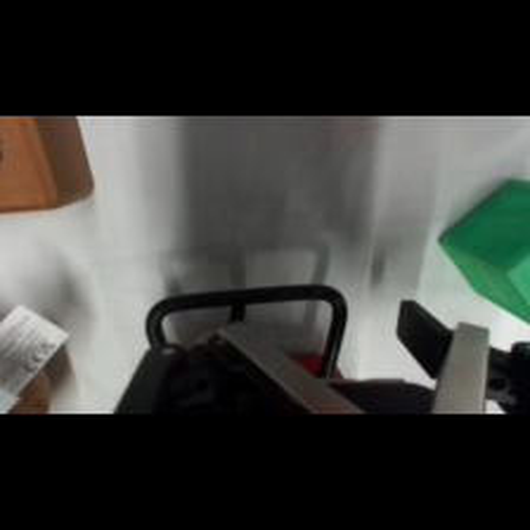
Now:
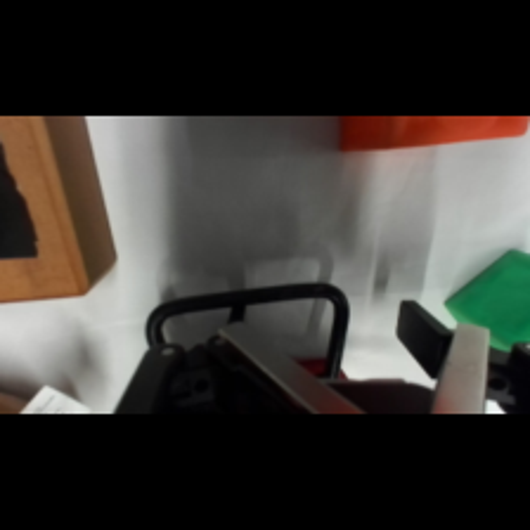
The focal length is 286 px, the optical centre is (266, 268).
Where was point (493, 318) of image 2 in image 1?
[488, 245]
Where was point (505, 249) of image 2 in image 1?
[502, 180]
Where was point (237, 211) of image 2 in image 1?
[217, 133]
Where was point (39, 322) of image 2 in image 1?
[19, 255]
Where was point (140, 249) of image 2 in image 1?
[118, 175]
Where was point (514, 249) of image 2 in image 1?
[512, 179]
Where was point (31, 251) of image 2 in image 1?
out of view
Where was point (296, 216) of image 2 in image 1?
[280, 139]
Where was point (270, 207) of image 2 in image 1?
[252, 128]
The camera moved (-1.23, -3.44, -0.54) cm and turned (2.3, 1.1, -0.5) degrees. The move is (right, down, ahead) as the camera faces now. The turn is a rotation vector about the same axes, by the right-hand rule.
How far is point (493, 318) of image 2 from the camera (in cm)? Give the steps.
Same point in image 1: (488, 245)
Lens distortion: small
With the camera's turn undone = (488, 245) rotated by (-2.3, -1.1, 0.5) degrees = (479, 259)
Parallax in y = 259 - 318 = -59 px
Pixels from centre = 259 - 268 = -9 px
Depth = (focal length * move down - pixels from centre * move ahead) / parallax = (286 * (-3.44) - (-9) * (-0.54)) / (-59) = (-983.84 - 4.86) / (-59) = -988.7 / (-59) = 16.8 cm
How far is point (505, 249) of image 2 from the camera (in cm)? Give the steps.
Same point in image 1: (502, 180)
Lens distortion: small
With the camera's turn undone = (502, 180) rotated by (-2.3, -1.1, 0.5) degrees = (491, 196)
Parallax in y = 196 - 249 = -53 px
Pixels from centre = 196 - 268 = -72 px
Depth = (focal length * move down - pixels from centre * move ahead) / parallax = (286 * (-3.44) - (-72) * (-0.54)) / (-53) = (-983.84 - 38.88) / (-53) = -1022.72 / (-53) = 19.3 cm
